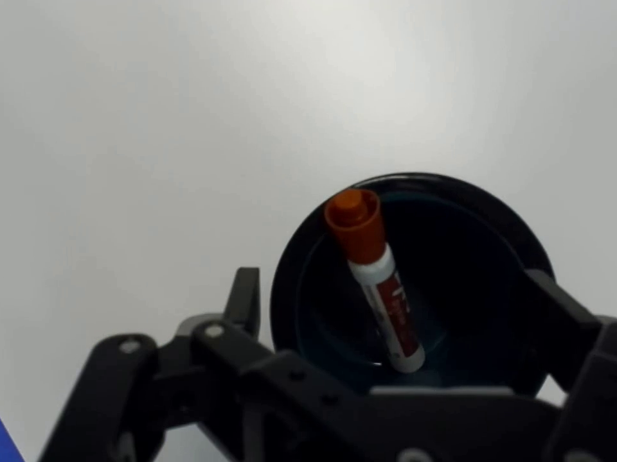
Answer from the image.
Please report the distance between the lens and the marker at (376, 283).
Approximately 17.7 centimetres.
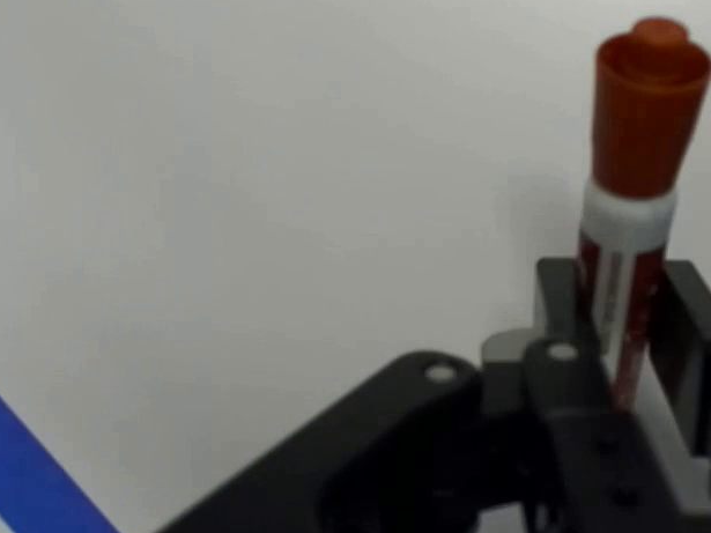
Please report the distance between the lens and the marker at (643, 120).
Approximately 12.4 centimetres.
